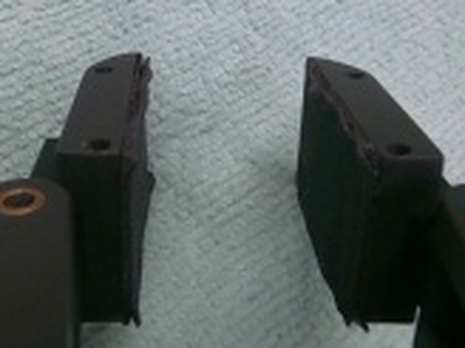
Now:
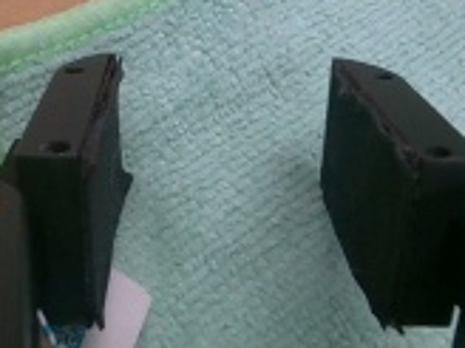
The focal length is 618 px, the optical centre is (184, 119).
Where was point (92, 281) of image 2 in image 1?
on the gripper
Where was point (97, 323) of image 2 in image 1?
on the gripper
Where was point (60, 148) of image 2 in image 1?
on the gripper
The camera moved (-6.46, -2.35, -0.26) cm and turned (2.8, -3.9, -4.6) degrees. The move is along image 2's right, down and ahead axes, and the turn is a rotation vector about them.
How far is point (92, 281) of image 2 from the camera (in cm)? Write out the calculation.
Match in image 1: it moves with the camera, so can't triangulate
Estimated depth ≈ 7.7 cm
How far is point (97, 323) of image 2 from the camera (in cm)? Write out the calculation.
Match in image 1: it moves with the camera, so can't triangulate
Estimated depth ≈ 8.2 cm
